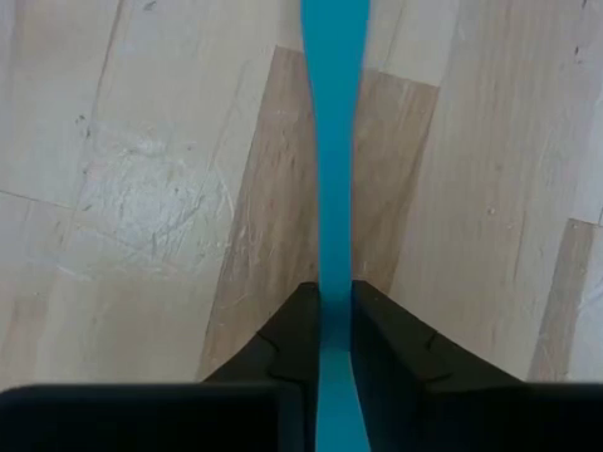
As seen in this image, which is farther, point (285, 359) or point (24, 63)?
point (24, 63)

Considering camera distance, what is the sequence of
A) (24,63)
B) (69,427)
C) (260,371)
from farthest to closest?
1. (24,63)
2. (260,371)
3. (69,427)

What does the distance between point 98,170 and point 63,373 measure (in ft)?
0.18

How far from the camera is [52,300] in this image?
10.5 cm

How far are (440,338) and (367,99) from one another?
0.210 ft

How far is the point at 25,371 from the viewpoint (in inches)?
4.14

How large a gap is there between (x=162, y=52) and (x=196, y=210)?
0.137 feet

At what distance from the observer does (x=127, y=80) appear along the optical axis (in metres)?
0.10

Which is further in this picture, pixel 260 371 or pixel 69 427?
pixel 260 371

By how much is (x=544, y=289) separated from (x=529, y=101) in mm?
51

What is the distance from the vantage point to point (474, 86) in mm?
108

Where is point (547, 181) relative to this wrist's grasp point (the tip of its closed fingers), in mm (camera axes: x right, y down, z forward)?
(57, -32, 0)

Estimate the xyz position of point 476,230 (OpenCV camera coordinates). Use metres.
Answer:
(0.047, 0.001, 0.109)

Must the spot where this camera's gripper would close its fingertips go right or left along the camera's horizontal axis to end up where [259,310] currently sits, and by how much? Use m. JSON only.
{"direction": "left", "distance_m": 0.021}

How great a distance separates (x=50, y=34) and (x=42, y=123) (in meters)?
0.02

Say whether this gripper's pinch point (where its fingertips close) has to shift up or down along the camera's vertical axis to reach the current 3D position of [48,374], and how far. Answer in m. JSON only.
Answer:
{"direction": "down", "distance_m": 0.019}

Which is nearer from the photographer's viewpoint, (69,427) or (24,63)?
(69,427)

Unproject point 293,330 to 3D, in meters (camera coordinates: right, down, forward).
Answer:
(-0.002, 0.019, 0.075)

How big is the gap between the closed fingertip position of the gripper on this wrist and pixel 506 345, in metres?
0.05

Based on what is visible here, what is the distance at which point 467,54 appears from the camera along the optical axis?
0.11m

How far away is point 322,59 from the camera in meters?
0.11

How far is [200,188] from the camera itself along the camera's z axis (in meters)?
0.11

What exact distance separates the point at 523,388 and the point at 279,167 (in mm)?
81

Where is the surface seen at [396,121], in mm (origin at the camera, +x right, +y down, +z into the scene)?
(25, -28, 108)

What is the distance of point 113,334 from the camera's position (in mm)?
106

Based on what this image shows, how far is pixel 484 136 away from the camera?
0.356 feet

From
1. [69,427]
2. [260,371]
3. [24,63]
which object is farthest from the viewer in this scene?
[24,63]
